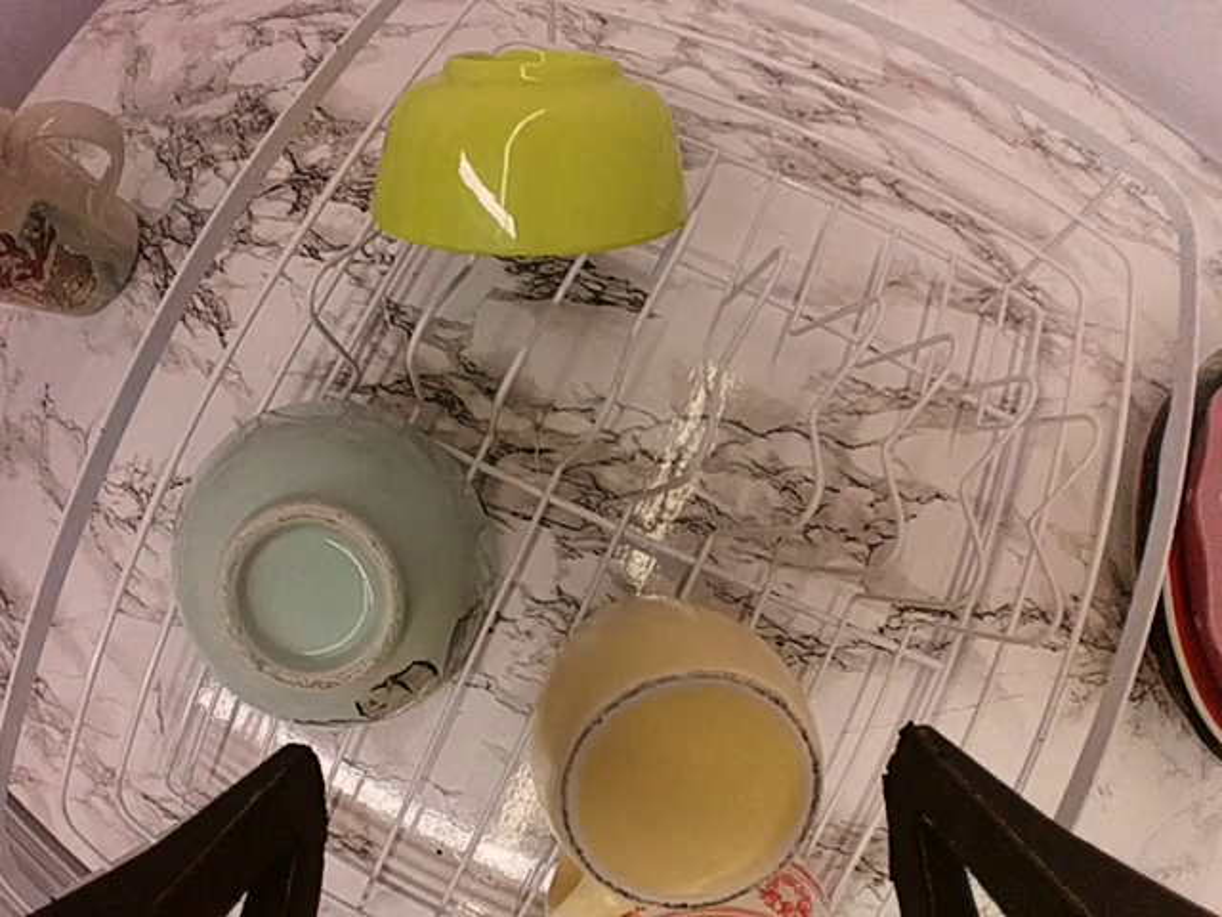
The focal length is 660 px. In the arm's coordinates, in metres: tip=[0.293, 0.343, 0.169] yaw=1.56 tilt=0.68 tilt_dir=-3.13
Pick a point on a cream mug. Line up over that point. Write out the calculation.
Cream mug: pixel (673, 744)
Where the gripper would land: (604, 744)
Error right in the picture ~ 0.014 m
Error up in the picture ~ -0.001 m
Picture right, in the arm's axes = (cos(yaw), sin(yaw)) = (cos(1.56), sin(1.56)) = (0.011, 1.000)
Picture up, in the arm's axes = (-sin(yaw), cos(yaw)) = (-1.000, 0.011)
Move = error right * picture right + error up * picture up = 0.014 * (0.011, 1.000) + (-0.001) * (-1.000, 0.011) = (0.001, 0.014) m
Goal = tip + move = (0.293, 0.343) + (0.001, 0.014) = (0.294, 0.357) m
Length of the move = sqrt(0.001**2 + 0.014**2) = 0.014 m
Lined up already (within 0.02 m)? 0.014 < 0.02, so yes
